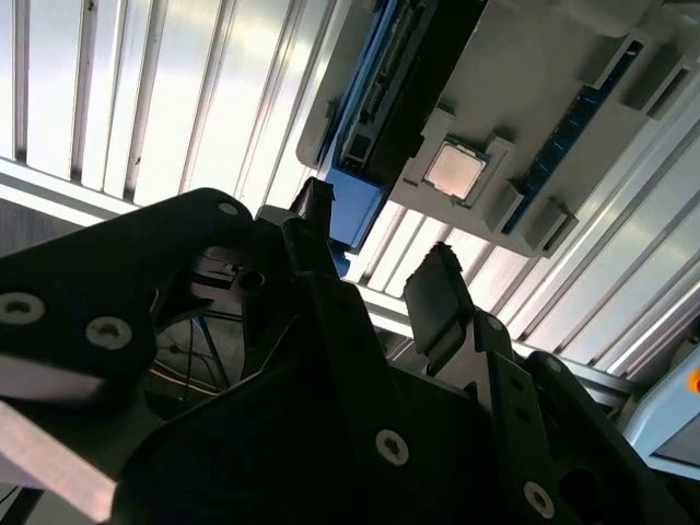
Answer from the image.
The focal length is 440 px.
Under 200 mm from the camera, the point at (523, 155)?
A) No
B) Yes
A
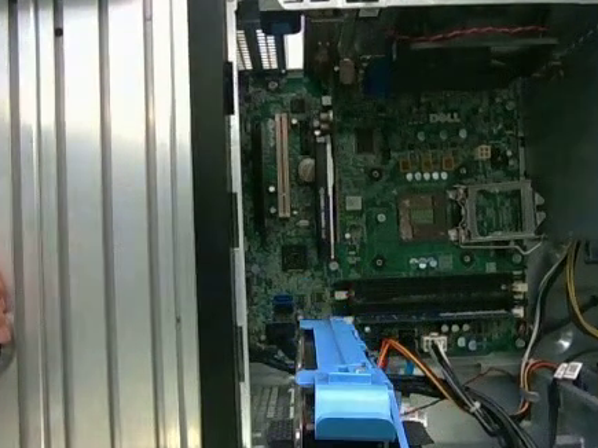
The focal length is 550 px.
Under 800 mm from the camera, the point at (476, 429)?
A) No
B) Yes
B
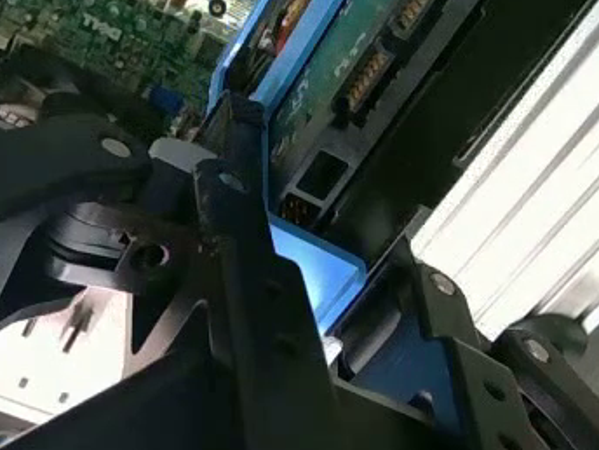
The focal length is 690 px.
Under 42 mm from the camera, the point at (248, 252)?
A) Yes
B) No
B
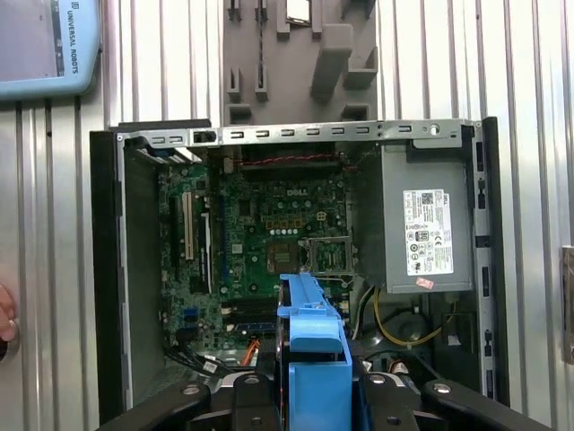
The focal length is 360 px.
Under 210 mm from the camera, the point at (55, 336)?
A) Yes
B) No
B
